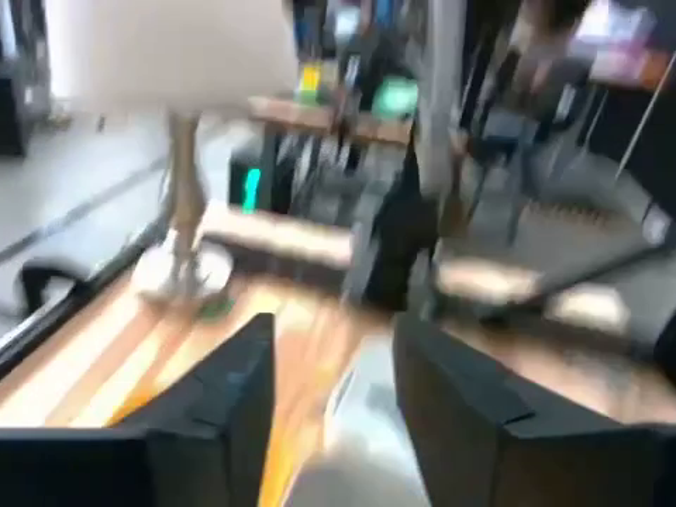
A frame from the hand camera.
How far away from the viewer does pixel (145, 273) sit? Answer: About 22.6 in.
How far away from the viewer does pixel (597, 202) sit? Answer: About 143.4 in.
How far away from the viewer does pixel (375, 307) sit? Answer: About 25.4 in.
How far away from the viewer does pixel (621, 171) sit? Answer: About 146.2 in.
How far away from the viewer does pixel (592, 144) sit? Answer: About 154.0 in.
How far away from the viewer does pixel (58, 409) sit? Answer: About 16.3 in.
